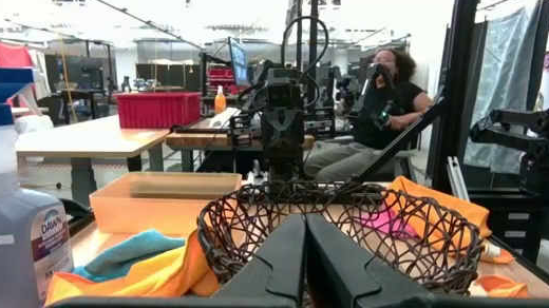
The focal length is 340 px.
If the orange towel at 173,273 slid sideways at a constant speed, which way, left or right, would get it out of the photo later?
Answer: Right
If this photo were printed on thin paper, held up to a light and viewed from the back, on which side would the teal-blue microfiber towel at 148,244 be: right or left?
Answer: Right
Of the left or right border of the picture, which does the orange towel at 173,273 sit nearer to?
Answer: Left
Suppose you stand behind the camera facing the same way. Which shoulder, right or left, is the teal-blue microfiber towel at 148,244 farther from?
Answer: Right
